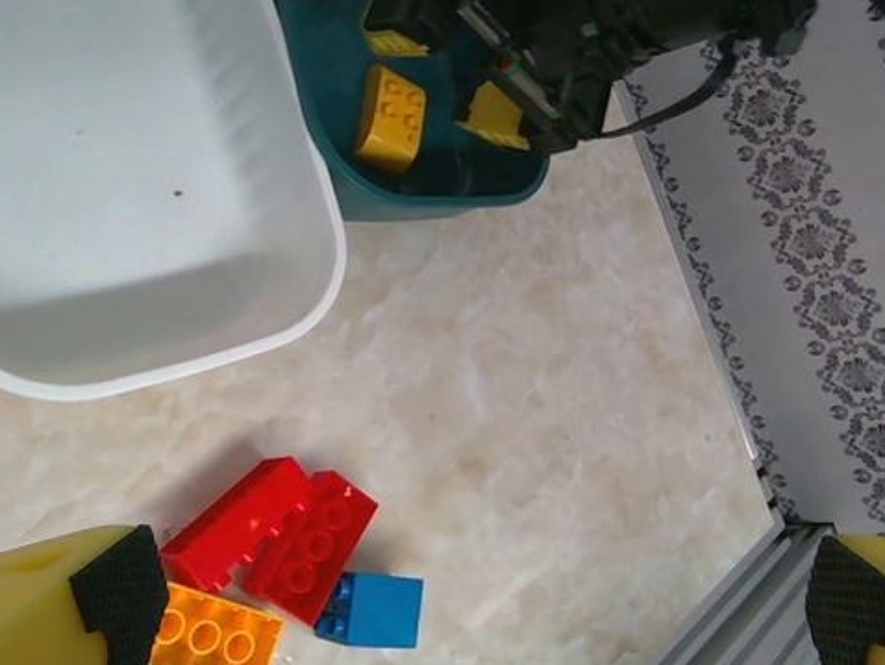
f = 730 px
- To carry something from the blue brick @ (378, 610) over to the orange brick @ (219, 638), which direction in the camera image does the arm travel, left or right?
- Left
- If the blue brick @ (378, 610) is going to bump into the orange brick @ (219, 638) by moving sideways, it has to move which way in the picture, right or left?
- Left
